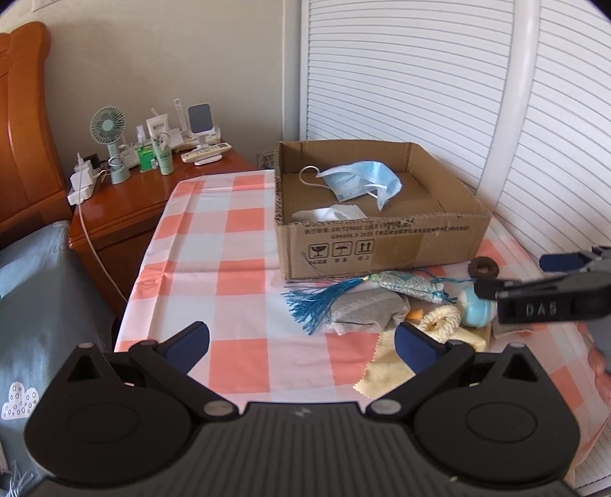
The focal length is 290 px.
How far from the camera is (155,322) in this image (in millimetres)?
269

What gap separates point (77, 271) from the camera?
0.499 m

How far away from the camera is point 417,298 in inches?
11.52

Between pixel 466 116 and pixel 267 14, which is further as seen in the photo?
pixel 267 14

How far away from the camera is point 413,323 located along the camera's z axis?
271mm

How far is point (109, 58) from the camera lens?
546mm

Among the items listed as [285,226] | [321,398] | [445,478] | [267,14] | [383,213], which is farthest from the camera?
[267,14]

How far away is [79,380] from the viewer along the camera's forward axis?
2.46 inches

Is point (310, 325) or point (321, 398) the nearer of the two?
point (321, 398)

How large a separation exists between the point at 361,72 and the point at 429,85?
23.6 centimetres

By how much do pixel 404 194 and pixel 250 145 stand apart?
77.3cm

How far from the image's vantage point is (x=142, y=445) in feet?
0.137

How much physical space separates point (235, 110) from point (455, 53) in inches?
29.47

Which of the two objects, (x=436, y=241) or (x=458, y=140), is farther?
(x=458, y=140)

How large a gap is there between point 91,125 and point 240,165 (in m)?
0.435

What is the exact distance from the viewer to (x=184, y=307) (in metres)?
0.287

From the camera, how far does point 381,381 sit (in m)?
0.218

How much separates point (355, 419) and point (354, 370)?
199 millimetres

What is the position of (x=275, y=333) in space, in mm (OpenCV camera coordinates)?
(-25, 75, 270)

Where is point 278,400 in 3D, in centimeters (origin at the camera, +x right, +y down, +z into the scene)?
(-1.9, 12.1, 21.9)

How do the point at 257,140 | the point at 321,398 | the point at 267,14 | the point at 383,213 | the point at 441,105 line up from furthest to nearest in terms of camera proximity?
1. the point at 257,140
2. the point at 267,14
3. the point at 441,105
4. the point at 383,213
5. the point at 321,398

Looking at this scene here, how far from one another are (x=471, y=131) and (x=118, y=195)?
822 mm

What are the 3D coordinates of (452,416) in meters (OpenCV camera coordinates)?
(0.035, 0.037, 0.051)
